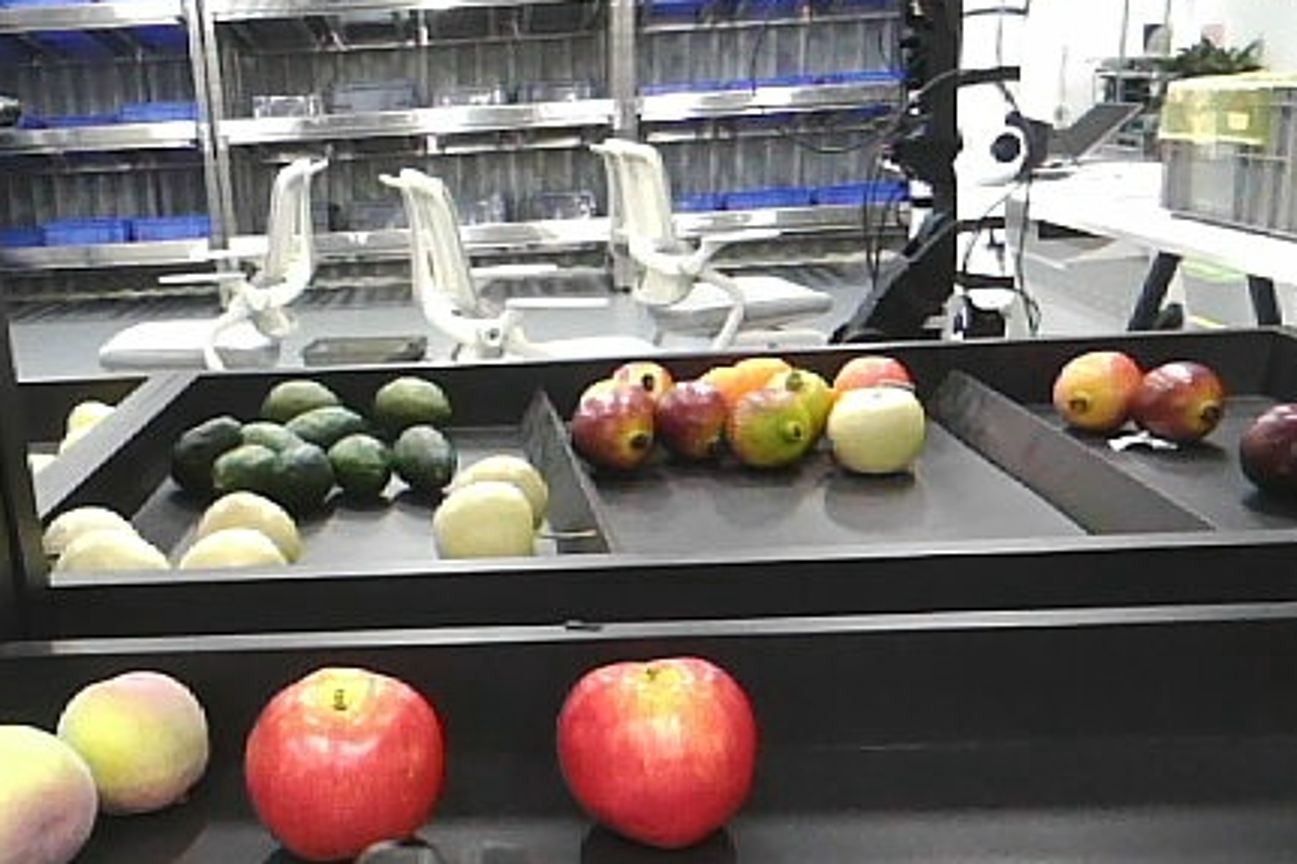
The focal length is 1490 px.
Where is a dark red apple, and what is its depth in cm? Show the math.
Location: (654, 736)
Edge pixels: (558, 752), (753, 752)
Size in pixels = 753 - 558 = 195 px
Actual size ≈ 9.4 cm
Distance from the camera = focal length · actual size / size in pixels = 1490 · 9.4 / 195 = 71.8 cm
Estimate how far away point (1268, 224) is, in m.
2.23
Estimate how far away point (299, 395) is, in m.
1.54
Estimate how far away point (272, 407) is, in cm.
153.3
